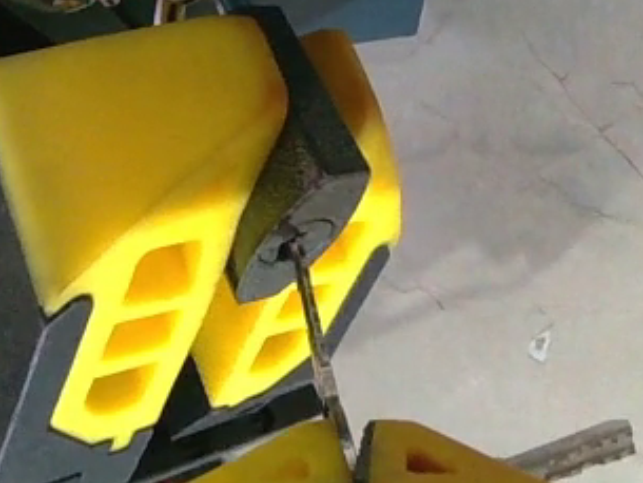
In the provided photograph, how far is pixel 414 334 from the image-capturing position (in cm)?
23.8

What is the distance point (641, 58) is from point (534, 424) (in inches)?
3.56

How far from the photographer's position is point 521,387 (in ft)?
0.650

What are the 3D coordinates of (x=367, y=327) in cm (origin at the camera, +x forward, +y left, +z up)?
(26.3, -1.5, -2.7)

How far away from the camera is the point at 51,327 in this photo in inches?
3.99

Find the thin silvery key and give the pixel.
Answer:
(315, 325)

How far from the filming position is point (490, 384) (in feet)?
0.687

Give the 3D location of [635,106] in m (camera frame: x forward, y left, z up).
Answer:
(0.153, -0.059, 0.025)

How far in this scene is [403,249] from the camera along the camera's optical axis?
23.5cm

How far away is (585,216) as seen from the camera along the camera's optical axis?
0.170 m

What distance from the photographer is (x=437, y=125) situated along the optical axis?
21.1 centimetres

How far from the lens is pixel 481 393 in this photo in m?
0.214

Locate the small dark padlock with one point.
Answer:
(321, 150)

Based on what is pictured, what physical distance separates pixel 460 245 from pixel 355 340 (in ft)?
0.238

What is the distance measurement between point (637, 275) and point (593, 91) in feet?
0.121
